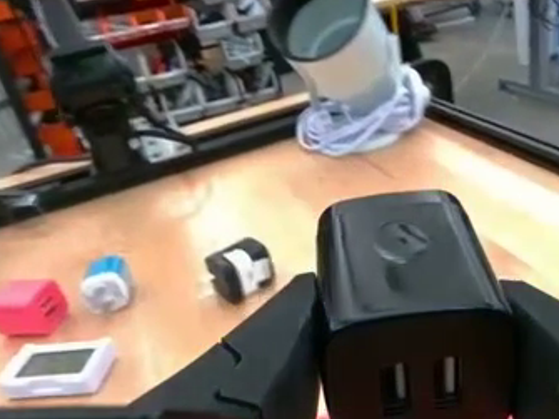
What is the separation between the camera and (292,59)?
0.529 meters

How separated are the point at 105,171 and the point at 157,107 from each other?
155.7 centimetres

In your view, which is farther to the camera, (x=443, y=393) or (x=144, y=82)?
(x=144, y=82)

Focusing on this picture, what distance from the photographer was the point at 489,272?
9.0 cm

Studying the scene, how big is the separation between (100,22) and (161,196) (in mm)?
1693

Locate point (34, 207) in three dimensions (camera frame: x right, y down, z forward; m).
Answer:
(-0.261, -0.002, 0.619)

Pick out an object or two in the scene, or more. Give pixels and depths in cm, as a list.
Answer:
- black charger (412,311): 8.2 cm

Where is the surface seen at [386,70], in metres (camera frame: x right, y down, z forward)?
(0.115, -0.148, 0.565)

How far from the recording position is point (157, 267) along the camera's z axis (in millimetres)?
473

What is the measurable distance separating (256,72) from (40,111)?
0.992 m

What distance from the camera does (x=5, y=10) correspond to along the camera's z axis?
229.9 centimetres

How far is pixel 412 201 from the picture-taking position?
4.30 inches

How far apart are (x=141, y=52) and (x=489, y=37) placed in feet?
9.739

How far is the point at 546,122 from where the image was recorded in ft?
8.422

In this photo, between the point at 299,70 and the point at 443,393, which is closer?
the point at 443,393

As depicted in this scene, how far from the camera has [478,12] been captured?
4339 millimetres

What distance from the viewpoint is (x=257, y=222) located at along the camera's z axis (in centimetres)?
50.7
